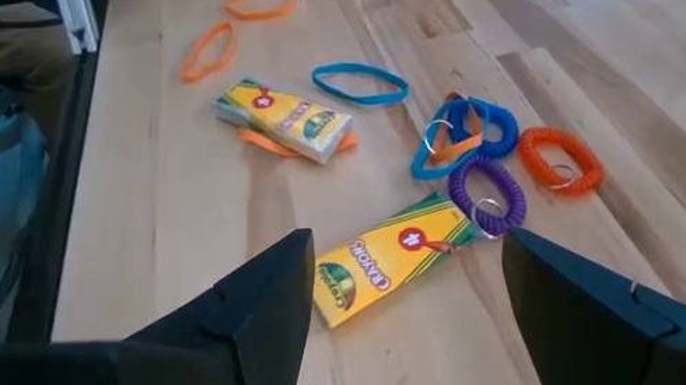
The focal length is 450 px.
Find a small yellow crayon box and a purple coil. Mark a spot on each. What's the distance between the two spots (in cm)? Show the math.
Small yellow crayon box: pixel (370, 265), depth ~ 23.9 cm
Purple coil: pixel (494, 224), depth ~ 25.9 cm
Offset across the image ~ 7.3 cm
Depth offset = 25.9 - 23.9 = 2.0 cm
Straight-line distance = sqrt(offset across the image**2 + depth offset**2) = sqrt(7.3**2 + 2.0**2) = 7.6 cm
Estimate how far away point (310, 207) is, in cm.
27.8
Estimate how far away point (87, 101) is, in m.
0.346
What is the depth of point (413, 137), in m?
0.315
